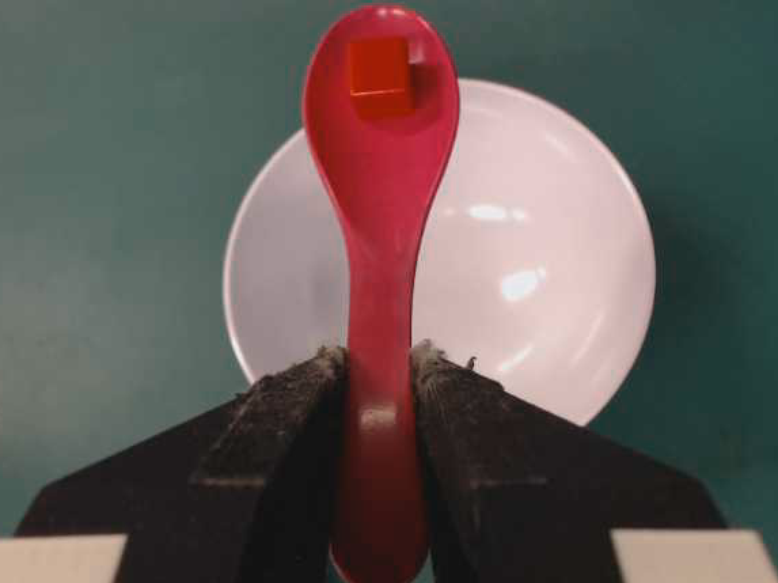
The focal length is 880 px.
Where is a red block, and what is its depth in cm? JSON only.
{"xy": [378, 69], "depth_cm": 16.7}
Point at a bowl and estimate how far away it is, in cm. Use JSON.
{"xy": [557, 260], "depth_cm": 36.1}
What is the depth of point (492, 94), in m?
0.338
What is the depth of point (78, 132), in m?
0.433
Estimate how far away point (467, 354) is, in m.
0.367
